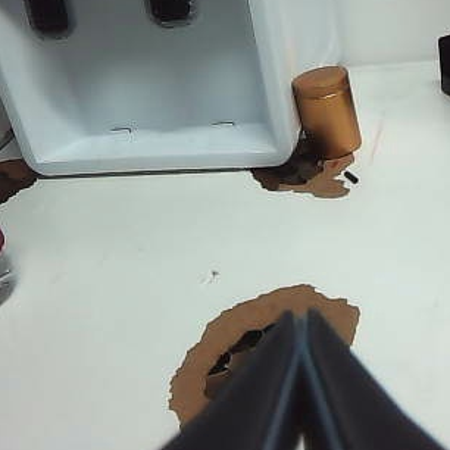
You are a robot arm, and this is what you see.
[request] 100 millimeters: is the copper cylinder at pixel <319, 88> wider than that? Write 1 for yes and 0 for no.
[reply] 0
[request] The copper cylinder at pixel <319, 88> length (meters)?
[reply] 0.077 meters
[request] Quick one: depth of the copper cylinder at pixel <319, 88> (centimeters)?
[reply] 54.0 centimeters
